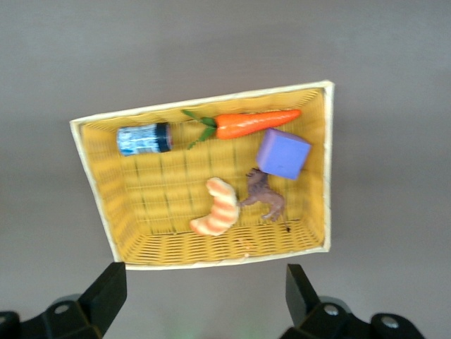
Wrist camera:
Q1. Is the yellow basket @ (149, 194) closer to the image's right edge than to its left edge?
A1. No

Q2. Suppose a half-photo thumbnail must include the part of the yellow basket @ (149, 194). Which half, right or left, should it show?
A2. Left

